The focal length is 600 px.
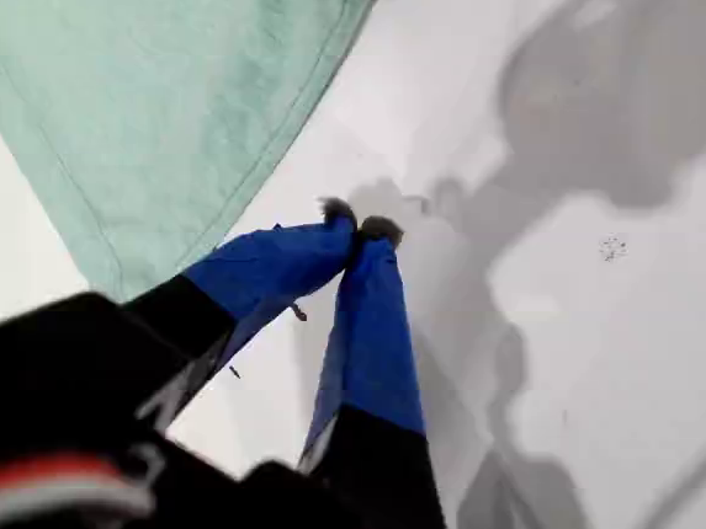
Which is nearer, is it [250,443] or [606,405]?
[606,405]

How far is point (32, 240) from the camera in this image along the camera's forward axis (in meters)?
0.29

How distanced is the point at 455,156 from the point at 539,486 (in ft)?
0.32

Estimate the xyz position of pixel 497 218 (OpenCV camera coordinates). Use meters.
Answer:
(0.041, -0.013, 0.174)

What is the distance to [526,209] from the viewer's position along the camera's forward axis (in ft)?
0.55

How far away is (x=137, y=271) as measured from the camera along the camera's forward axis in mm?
255

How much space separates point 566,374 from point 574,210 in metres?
0.04

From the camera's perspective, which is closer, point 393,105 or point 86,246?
point 393,105

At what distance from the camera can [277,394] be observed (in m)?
0.22

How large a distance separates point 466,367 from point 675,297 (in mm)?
60

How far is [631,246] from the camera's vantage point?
157 millimetres

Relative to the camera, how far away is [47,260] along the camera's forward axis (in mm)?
289

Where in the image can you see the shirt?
[169, 87]

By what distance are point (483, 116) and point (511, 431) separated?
92 mm

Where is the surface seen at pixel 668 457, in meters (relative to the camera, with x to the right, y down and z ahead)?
(0.081, 0.050, 0.157)

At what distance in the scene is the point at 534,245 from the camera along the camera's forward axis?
0.556 ft

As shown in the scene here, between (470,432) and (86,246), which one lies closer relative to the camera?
(470,432)

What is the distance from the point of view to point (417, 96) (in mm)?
183
